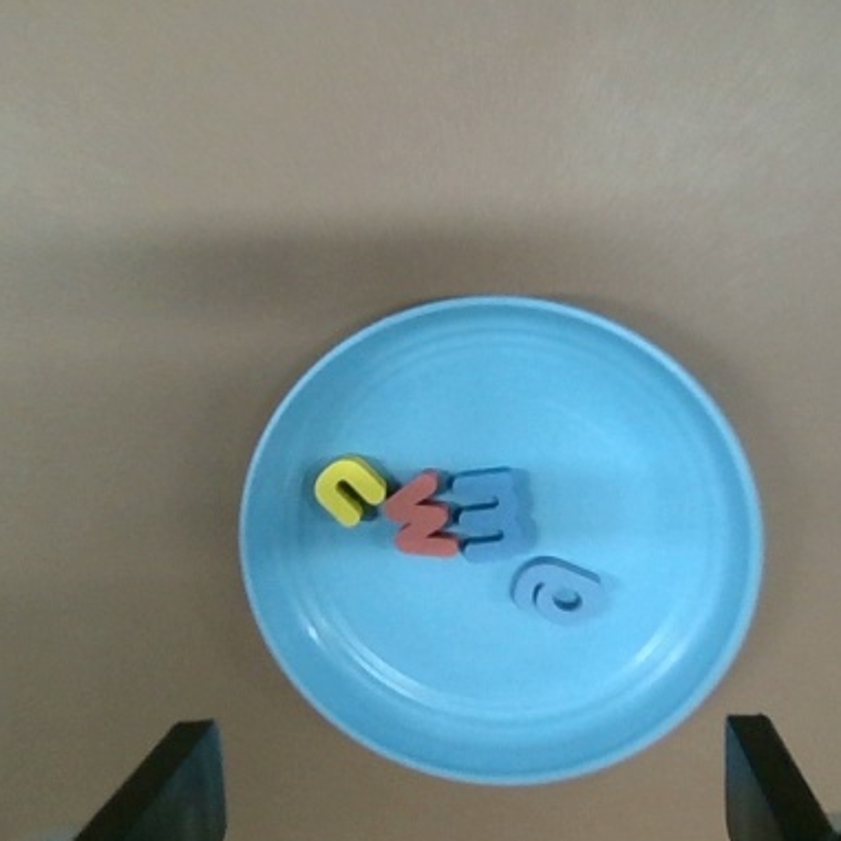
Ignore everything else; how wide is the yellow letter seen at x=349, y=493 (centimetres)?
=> 2.5
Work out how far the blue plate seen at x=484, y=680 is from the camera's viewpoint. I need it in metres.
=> 0.355
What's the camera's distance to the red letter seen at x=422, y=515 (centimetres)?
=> 33.5
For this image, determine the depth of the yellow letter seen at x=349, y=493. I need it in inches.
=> 13.3
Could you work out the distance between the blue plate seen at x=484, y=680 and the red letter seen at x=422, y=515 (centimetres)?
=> 7.7
